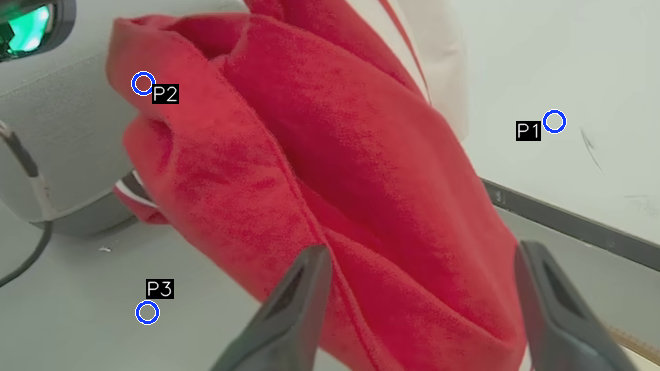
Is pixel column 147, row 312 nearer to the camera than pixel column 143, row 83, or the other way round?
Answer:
pixel column 143, row 83
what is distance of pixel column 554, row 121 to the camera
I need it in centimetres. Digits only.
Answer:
62.7
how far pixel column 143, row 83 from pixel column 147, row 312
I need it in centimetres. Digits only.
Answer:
61.1
